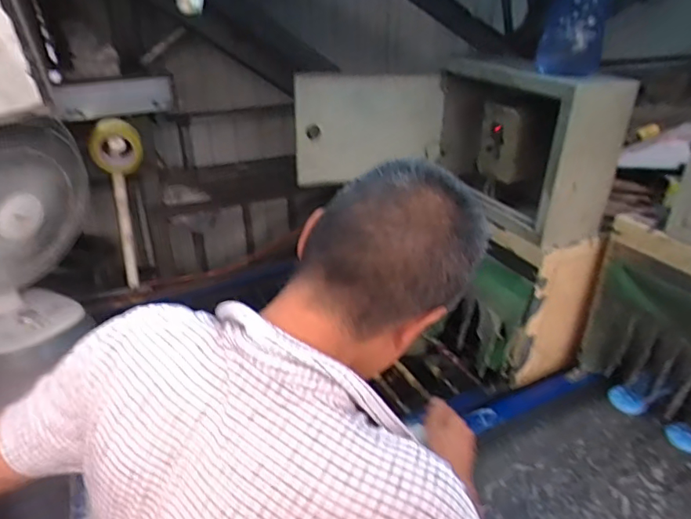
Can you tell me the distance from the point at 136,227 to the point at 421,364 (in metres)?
0.975

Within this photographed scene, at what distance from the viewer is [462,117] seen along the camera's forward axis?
1364 mm

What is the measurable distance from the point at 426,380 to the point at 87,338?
928 mm

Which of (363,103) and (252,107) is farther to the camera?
(252,107)

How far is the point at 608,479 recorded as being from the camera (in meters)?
0.960

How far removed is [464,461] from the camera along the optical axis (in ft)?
2.807

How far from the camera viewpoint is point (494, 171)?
1.296m

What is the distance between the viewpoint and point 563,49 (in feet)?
3.580

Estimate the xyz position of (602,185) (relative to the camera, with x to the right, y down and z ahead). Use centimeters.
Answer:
(61.2, -17.6, 123.0)

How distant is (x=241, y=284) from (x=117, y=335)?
3.409ft

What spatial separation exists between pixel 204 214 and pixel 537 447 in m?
1.250

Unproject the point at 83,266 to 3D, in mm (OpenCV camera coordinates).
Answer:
(-961, 24, 1895)

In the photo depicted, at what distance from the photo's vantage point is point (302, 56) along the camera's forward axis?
2.058 m

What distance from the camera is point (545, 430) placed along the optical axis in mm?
1054

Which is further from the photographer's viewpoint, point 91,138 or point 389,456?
point 91,138

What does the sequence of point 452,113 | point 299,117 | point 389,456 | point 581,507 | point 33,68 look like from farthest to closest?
1. point 452,113
2. point 299,117
3. point 581,507
4. point 33,68
5. point 389,456

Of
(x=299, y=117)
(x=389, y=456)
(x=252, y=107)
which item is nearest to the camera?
(x=389, y=456)

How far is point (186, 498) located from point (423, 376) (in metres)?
0.965

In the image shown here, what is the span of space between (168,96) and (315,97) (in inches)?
18.84

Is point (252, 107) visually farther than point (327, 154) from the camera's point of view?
Yes

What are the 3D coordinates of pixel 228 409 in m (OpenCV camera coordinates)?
(-0.106, 0.136, 0.468)

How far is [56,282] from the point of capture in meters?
1.876

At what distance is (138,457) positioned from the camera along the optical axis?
1.614 feet
